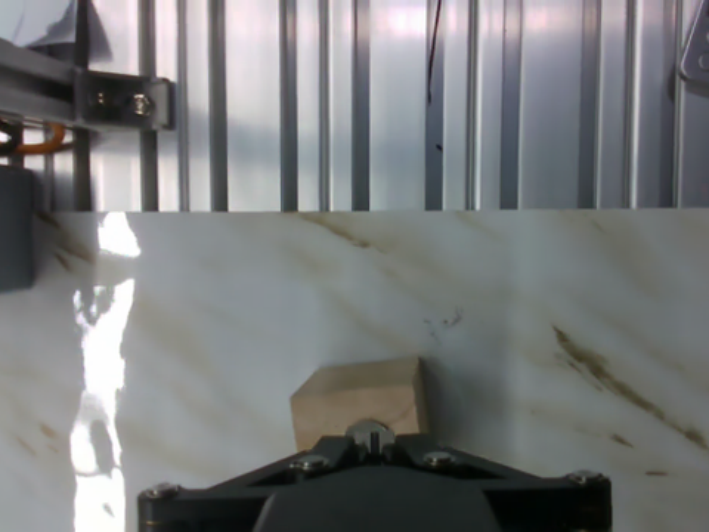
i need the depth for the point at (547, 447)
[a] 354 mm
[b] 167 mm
[a]
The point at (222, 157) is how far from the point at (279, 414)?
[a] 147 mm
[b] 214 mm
[a]
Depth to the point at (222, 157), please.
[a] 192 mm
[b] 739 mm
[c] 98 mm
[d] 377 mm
[d]
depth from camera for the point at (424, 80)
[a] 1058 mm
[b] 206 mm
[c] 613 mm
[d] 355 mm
[d]
